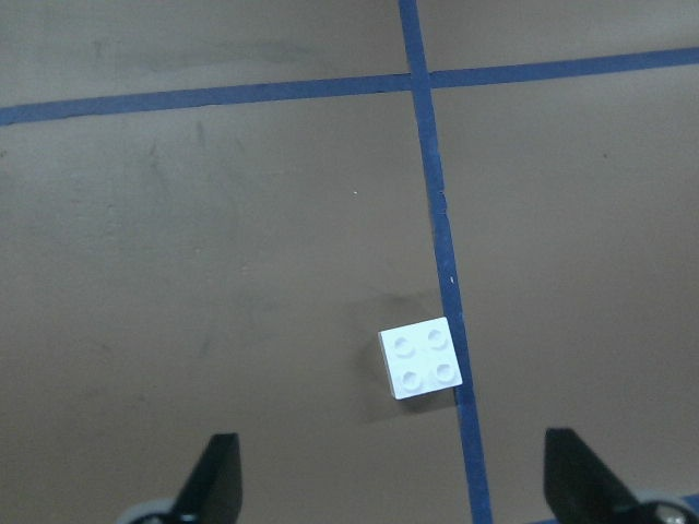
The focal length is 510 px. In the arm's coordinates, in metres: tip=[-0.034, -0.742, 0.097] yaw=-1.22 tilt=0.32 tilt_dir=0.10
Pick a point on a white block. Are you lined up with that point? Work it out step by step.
White block: pixel (421, 362)
Spot straight below the gripper: (362, 417)
Error right in the image ≈ 0.025 m
Error up in the image ≈ 0.026 m
Image right, in the arm's axes = (cos(yaw), sin(yaw)) = (cos(-1.22), sin(-1.22)) = (0.344, -0.939)
Image up, in the arm's axes = (-sin(yaw), cos(yaw)) = (0.939, 0.344)
Move = error right × image right + error up × image up = 0.025 × (0.344, -0.939) + 0.026 × (0.939, 0.344) = (0.033, -0.015) m
Target = tip + move = (-0.034, -0.742) + (0.033, -0.015) = (-0.001, -0.757) m
Distance to move = √(0.033² + (-0.015)²) = 0.036 m
Lined up (within 0.02 m)? 0.036 ≥ 0.02, so no
